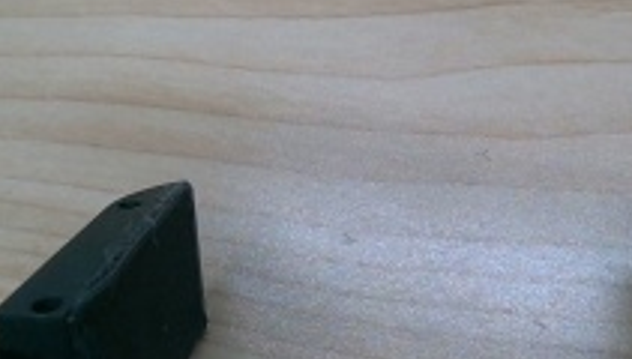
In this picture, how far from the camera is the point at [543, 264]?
about 10.2 centimetres
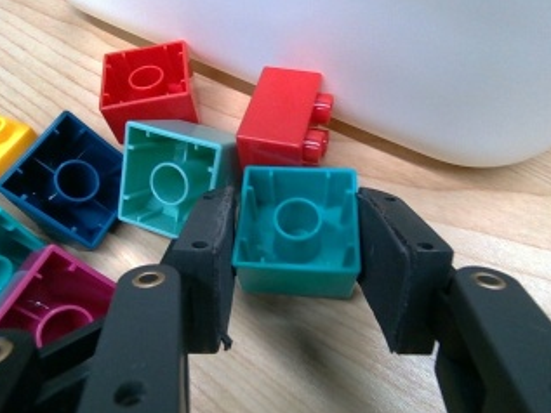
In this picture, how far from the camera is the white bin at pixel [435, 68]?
about 9.8 centimetres
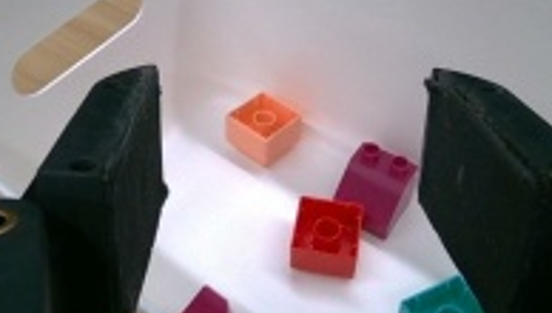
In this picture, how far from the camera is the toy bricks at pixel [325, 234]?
about 31.6 centimetres
